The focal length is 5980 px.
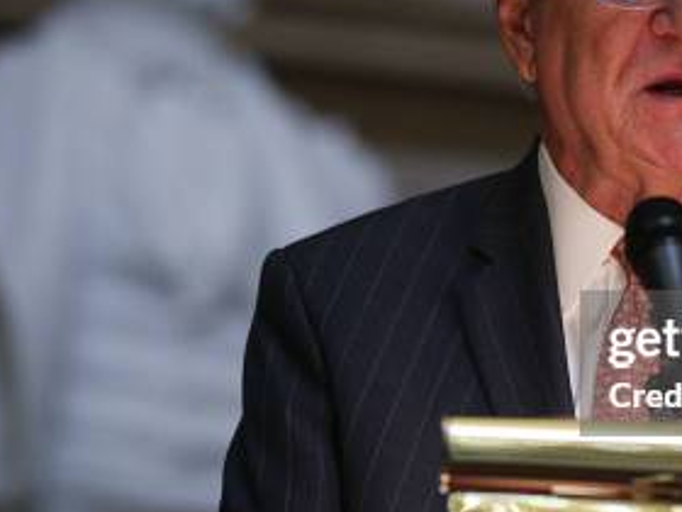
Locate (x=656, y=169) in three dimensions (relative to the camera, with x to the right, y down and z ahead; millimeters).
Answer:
(234, -64, 4422)

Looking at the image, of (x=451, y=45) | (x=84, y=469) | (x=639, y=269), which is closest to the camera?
(x=639, y=269)

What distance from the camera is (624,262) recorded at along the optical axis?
4.46 meters

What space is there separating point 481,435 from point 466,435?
0.01 m

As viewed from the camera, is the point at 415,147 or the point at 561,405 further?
the point at 415,147

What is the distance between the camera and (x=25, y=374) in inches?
368

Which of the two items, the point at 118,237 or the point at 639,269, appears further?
the point at 118,237

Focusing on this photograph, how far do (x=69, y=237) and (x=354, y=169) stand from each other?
0.79 m

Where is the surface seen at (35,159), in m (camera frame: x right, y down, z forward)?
(-0.50, -0.16, 9.75)

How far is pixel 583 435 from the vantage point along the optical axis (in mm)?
3825

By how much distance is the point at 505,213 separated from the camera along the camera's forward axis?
4.62 metres

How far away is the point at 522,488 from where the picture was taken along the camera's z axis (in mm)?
3846

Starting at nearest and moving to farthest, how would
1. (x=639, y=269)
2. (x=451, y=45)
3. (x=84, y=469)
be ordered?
(x=639, y=269), (x=84, y=469), (x=451, y=45)

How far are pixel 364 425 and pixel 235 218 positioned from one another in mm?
5552

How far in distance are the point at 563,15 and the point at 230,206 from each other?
5.32 meters

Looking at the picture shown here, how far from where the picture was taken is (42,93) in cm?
997

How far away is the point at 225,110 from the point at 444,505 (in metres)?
5.94

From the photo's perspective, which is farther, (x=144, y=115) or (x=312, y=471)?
(x=144, y=115)

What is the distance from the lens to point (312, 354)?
4.41m

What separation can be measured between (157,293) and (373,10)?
7.93 feet

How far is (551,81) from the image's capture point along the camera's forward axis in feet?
15.0

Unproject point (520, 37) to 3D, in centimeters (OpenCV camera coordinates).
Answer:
(14, -17, 475)

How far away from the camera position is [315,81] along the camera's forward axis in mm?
12203
